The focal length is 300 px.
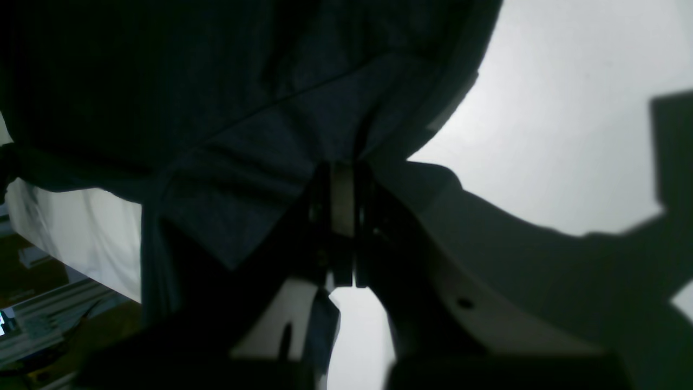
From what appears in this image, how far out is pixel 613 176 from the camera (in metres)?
0.10

